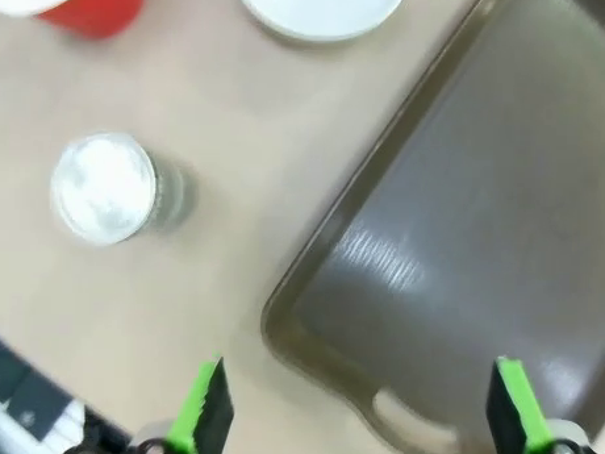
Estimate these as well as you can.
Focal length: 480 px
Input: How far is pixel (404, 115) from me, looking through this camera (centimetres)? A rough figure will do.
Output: 30 cm
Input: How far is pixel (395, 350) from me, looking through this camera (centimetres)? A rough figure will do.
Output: 33 cm
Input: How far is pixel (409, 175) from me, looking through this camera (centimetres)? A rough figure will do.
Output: 33 cm
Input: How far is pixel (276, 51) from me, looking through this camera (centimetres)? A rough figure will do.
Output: 32 cm
